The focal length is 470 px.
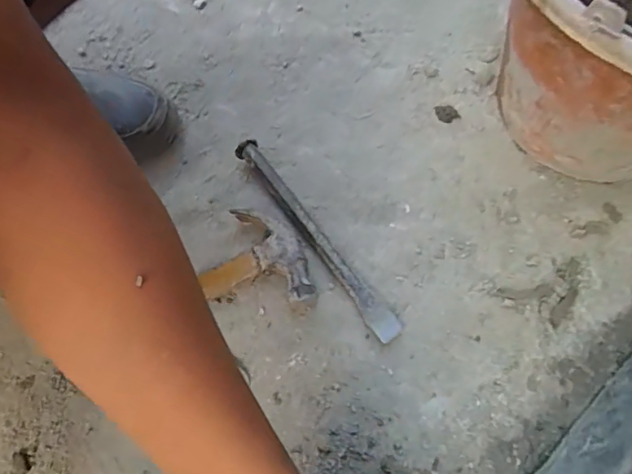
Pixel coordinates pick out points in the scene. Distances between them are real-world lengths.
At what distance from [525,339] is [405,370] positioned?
110mm

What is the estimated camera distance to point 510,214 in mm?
462

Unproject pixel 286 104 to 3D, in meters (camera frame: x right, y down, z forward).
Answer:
(-0.032, -0.144, 0.515)

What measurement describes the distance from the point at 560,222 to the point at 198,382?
0.38 metres

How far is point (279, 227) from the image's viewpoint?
42.2 centimetres

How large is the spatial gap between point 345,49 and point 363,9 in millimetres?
70

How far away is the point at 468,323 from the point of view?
41.5 cm

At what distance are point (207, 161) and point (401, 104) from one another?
0.718ft

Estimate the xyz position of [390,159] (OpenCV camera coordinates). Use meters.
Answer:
(0.075, -0.078, 0.477)

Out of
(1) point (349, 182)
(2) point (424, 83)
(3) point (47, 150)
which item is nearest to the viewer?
(3) point (47, 150)

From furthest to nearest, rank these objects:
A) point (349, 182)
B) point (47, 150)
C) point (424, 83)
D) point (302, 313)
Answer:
point (424, 83), point (349, 182), point (302, 313), point (47, 150)

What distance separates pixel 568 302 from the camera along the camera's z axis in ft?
1.41

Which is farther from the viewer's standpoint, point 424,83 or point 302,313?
point 424,83

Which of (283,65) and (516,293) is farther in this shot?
(283,65)

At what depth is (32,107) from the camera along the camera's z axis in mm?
199

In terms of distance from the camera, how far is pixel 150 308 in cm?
22.3

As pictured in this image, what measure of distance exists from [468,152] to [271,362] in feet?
0.95

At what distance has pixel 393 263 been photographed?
0.43 m

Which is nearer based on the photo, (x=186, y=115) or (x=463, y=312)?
(x=463, y=312)

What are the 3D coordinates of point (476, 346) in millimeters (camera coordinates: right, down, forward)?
(138, 94, 409)

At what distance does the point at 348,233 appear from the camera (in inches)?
17.65

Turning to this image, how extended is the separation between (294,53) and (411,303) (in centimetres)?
32.1

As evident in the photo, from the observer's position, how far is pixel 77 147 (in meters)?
0.21
